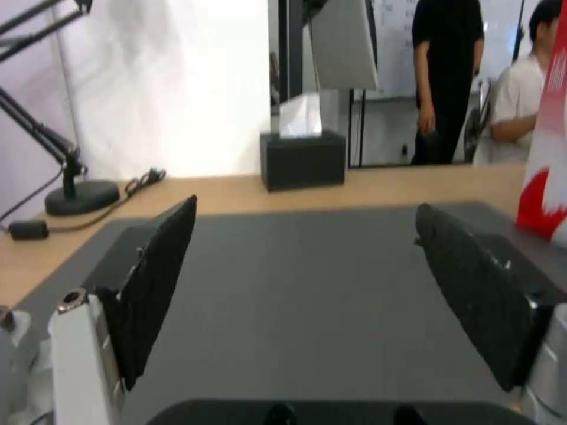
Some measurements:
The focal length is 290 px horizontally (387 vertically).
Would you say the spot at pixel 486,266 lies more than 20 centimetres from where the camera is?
nope
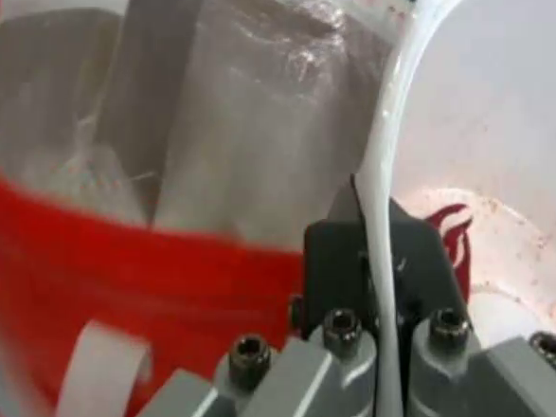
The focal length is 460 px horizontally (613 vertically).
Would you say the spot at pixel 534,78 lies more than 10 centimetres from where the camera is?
yep
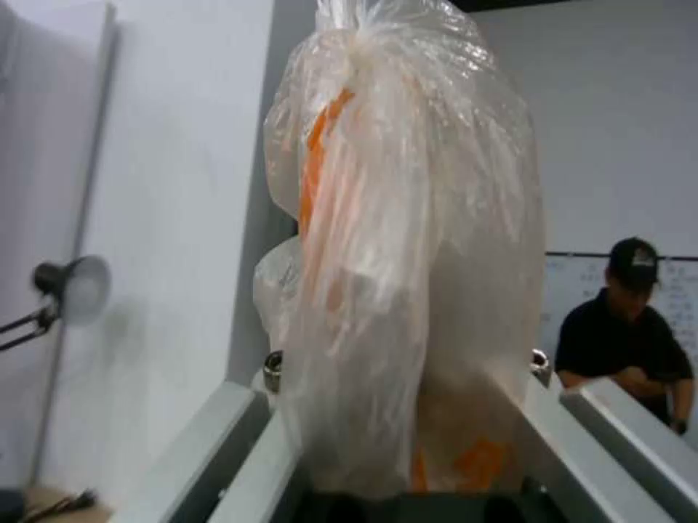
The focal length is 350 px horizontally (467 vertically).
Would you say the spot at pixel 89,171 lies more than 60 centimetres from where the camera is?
yep
